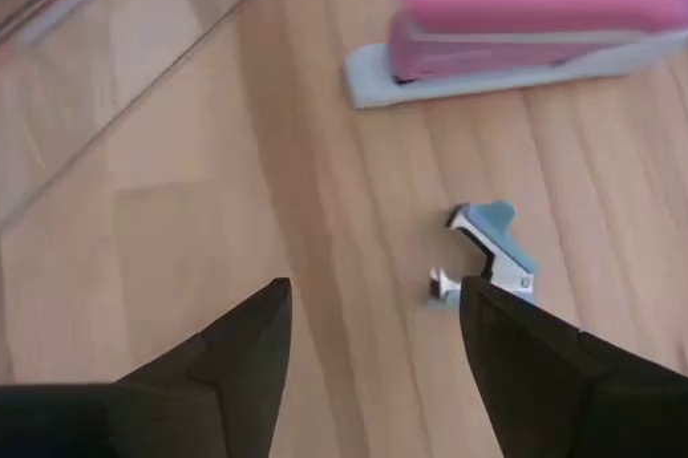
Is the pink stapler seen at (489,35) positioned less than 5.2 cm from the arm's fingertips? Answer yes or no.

No

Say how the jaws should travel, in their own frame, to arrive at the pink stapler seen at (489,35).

Right: 4.6 cm, up: 6.5 cm and forward: 8.0 cm

